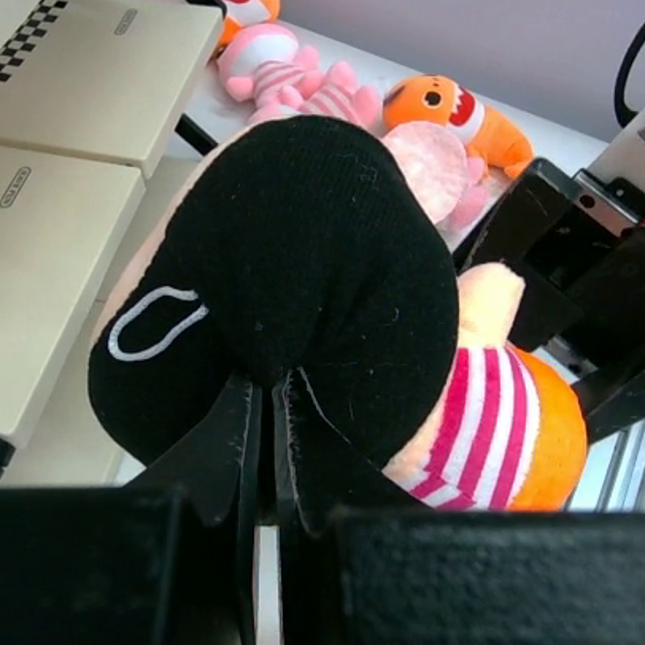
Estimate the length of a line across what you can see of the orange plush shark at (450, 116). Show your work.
Physical span ≈ 19.5 cm
Endpoints: (391, 92), (531, 149)
Apparent span = √((531 - 391)² + (149 - 92)²) = 151 px
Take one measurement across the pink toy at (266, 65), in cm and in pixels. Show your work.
Physical span ≈ 13.9 cm
Endpoints: (218, 65), (316, 65)
Apparent span = 316 - 218 = 98 px
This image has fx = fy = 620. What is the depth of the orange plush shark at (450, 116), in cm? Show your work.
Depth = focal length · physical span / apparent span = 620 · 19.5 / 151 = 80.1 cm
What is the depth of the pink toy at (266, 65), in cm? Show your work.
Depth = focal length · physical span / apparent span = 620 · 13.9 / 98 = 87.9 cm
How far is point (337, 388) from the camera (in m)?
0.141
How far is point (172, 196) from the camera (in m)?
0.756
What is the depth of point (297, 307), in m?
0.135
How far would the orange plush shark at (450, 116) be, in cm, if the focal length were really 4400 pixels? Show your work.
Depth = focal length · physical span / apparent span = 4400 · 19.5 / 151 = 568.2 cm
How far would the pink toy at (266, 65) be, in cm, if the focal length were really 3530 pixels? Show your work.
Depth = focal length · physical span / apparent span = 3530 · 13.9 / 98 = 500.7 cm
